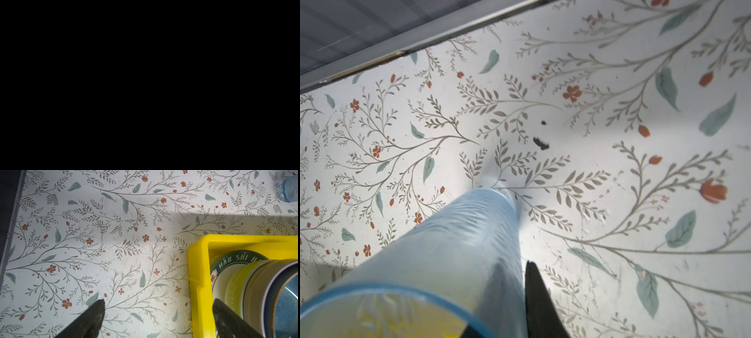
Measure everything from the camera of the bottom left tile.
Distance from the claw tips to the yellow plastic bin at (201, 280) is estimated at 10.6 cm.
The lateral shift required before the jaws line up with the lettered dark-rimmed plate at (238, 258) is 18.1 cm to the right.
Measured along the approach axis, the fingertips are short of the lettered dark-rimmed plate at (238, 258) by 13.8 cm.
